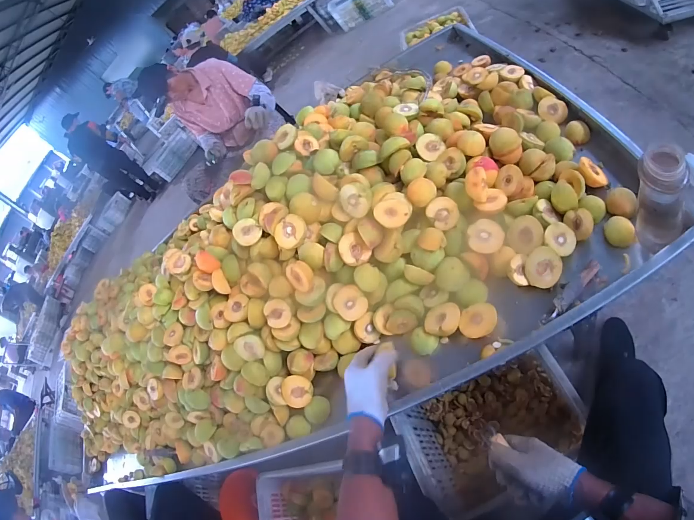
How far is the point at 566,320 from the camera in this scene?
1.591ft

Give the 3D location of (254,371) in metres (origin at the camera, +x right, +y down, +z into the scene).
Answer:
(-0.196, 0.233, 0.730)

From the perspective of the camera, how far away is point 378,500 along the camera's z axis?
39.3cm

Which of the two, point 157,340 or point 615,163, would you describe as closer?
point 615,163

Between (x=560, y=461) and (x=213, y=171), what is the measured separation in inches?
71.53

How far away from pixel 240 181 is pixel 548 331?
67.9 cm

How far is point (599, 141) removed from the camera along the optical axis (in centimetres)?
65.3

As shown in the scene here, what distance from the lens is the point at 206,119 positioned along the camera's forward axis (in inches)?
64.87

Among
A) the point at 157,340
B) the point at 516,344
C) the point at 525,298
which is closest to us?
the point at 516,344

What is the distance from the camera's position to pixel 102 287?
1247 mm

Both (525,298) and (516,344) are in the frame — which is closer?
(516,344)

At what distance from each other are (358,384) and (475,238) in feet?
1.084

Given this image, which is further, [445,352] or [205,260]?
[205,260]

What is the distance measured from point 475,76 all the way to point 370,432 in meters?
0.915

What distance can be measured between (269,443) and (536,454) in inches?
21.72

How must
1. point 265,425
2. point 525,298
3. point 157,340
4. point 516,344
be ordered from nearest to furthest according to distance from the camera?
point 516,344 → point 525,298 → point 265,425 → point 157,340

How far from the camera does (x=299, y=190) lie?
785 mm

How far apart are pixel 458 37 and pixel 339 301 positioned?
43.48 inches

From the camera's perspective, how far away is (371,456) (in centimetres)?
45.2

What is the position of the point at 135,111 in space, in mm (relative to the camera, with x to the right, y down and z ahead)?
(-3337, -2337, 4725)

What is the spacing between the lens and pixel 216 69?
4.640ft

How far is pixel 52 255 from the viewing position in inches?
167.32

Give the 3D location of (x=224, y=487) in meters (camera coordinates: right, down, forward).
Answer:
(-0.408, 0.729, 0.976)
